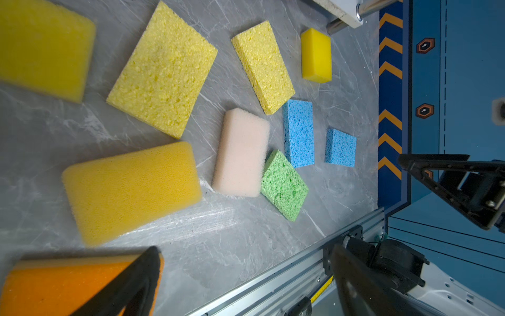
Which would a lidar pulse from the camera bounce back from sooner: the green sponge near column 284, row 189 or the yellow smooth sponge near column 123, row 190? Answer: the yellow smooth sponge
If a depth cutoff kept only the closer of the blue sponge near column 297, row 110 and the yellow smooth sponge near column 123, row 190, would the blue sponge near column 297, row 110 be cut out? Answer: yes
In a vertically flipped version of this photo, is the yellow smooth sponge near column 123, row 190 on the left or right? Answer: left
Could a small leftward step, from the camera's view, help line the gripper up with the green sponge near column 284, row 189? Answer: no
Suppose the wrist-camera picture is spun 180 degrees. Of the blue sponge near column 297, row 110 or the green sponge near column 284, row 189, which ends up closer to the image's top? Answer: the green sponge
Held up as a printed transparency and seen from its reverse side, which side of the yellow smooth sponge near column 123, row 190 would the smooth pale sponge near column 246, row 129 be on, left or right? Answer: left
